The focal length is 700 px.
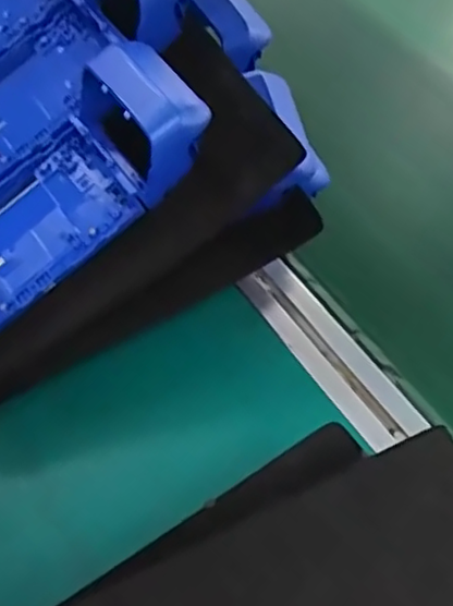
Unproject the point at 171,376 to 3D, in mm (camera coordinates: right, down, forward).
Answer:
(-36, 48, 462)

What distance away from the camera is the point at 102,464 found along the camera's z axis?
451 mm

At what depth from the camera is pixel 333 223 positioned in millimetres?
1095

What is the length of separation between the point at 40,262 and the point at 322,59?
2.042ft

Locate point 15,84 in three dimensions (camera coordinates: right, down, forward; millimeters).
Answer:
(-149, -154, 504)

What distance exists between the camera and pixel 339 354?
0.493m

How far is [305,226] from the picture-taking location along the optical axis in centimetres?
46.7

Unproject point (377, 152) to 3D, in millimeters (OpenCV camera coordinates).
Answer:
(222, -221, 1038)

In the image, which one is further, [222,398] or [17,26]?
[17,26]

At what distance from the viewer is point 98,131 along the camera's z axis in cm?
46.1

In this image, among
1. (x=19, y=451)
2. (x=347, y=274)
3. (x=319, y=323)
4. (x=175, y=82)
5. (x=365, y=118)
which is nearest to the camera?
(x=175, y=82)

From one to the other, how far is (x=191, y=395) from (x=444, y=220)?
751 mm

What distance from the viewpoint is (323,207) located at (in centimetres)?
108.6

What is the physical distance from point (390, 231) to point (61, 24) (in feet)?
2.377

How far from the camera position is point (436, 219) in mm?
1089

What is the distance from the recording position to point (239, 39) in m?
0.482

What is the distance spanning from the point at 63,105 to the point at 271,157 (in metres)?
0.150

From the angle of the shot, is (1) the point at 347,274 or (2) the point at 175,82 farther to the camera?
(1) the point at 347,274

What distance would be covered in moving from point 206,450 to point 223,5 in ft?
0.979

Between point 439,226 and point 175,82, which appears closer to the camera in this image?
point 175,82

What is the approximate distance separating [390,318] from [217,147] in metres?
0.783

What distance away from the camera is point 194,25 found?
1.558 ft

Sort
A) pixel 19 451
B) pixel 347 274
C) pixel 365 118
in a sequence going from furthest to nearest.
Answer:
pixel 347 274 → pixel 365 118 → pixel 19 451
